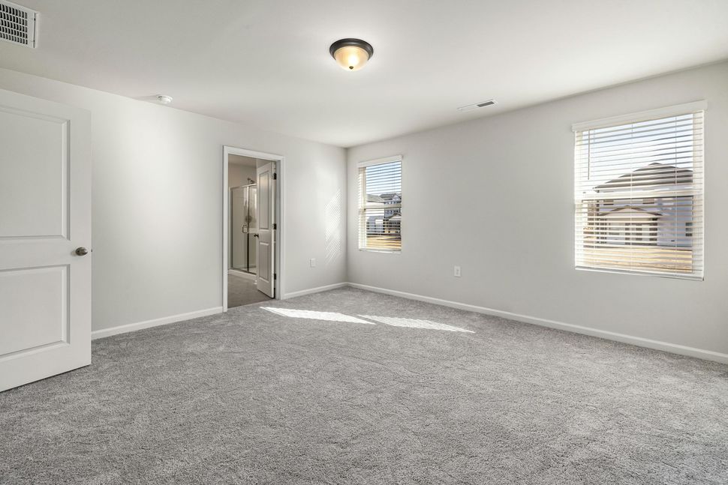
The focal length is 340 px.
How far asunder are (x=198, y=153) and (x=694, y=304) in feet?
16.7

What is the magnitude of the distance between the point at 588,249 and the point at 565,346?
40.5 inches

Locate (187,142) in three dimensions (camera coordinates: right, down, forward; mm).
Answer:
(-2019, -1140, 3934)

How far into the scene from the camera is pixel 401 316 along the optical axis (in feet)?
13.4

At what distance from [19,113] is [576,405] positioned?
413 centimetres

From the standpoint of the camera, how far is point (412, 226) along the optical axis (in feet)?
16.3

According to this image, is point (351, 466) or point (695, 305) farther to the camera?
point (695, 305)

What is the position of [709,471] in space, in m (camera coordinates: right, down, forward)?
(1.57, 1.04, 1.56)

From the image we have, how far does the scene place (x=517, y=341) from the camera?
3.26m

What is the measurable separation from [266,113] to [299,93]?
78 cm

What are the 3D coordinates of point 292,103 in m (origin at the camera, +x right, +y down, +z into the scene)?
(-0.77, -1.48, 3.68)

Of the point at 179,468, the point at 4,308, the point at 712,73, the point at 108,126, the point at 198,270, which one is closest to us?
the point at 179,468

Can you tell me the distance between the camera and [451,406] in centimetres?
209

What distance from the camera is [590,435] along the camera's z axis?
5.97 feet

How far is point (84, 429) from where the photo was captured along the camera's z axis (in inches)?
72.9

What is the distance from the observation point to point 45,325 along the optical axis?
8.07 ft

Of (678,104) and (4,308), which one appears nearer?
(4,308)

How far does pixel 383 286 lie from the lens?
5379mm

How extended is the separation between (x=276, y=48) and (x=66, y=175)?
71.9 inches

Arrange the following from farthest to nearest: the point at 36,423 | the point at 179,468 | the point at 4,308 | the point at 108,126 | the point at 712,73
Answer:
the point at 108,126 → the point at 712,73 → the point at 4,308 → the point at 36,423 → the point at 179,468

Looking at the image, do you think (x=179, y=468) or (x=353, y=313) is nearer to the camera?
(x=179, y=468)

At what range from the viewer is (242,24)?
2.23 meters

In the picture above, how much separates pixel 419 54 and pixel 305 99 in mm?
1386
